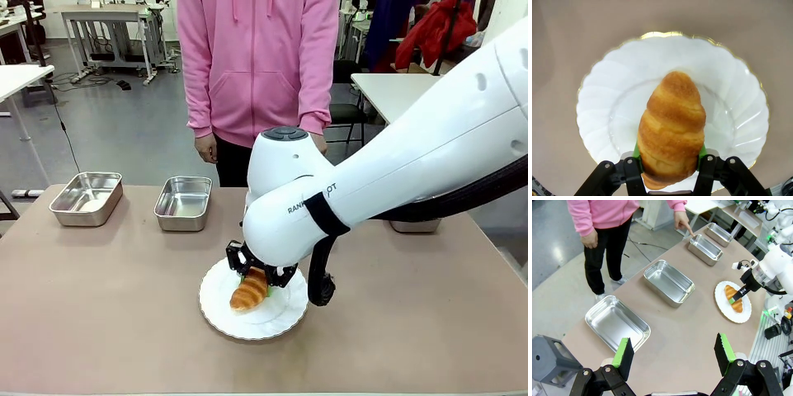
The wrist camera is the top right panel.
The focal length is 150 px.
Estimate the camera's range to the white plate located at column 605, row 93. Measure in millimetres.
Its depth is about 138 mm.
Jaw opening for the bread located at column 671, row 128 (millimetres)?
Approximately 57 mm.
